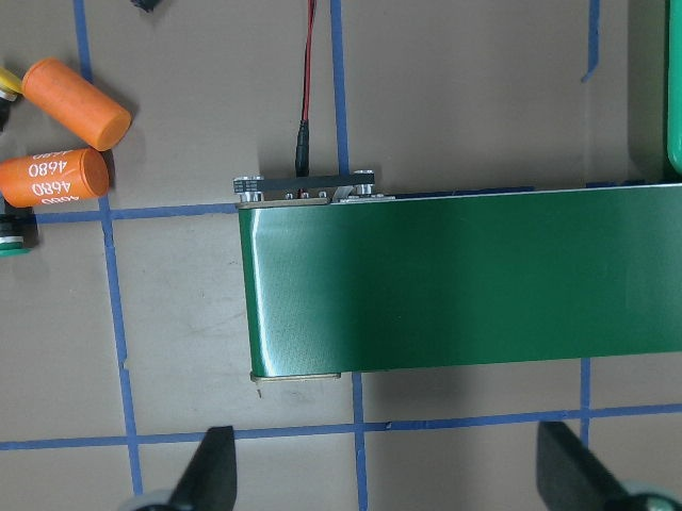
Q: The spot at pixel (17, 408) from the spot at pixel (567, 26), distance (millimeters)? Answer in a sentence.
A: It comes to 676 millimetres.
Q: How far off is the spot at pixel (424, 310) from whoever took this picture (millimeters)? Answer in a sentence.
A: It's roughly 432 millimetres from the lens.
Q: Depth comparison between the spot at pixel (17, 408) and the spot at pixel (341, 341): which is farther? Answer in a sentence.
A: The spot at pixel (17, 408) is the farther one.
